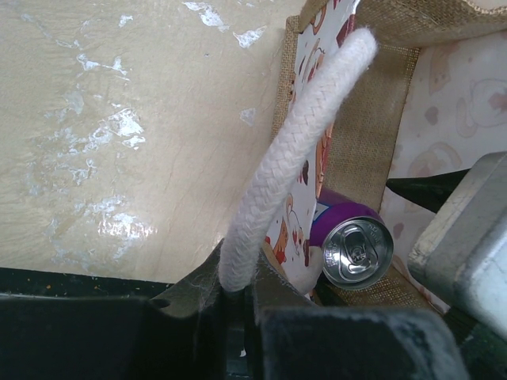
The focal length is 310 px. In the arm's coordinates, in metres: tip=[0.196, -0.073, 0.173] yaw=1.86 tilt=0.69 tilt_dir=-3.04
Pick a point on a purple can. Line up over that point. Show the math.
Purple can: at (354, 239)
Spot straight below the gripper: (222, 192)
Offset right in the image ≈ 0.081 m
Offset up in the image ≈ -0.015 m
Image right, in the arm's axes = (cos(yaw), sin(yaw)) = (cos(1.86), sin(1.86)) = (-0.285, 0.958)
Image up, in the arm's axes = (-sin(yaw), cos(yaw)) = (-0.958, -0.285)
Move = offset right × image right + offset up × image up = 0.081 × (-0.285, 0.958) + (-0.015) × (-0.958, -0.285) = (-0.009, 0.082) m
Goal = tip + move = (0.196, -0.073) + (-0.009, 0.082) = (0.187, 0.009) m
Length of the move = √((-0.009)² + 0.082²) = 0.082 m
Lined up already (within 0.02 m)? 0.082 ≥ 0.02, so no
